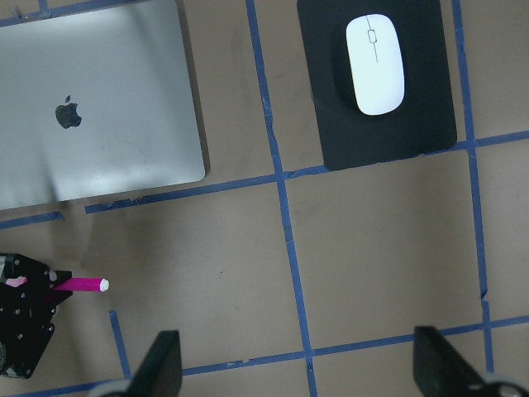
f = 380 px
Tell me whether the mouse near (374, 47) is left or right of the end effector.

right

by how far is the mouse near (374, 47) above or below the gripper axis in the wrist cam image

up 7.8 inches

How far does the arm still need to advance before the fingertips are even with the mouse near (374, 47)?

11.5 inches

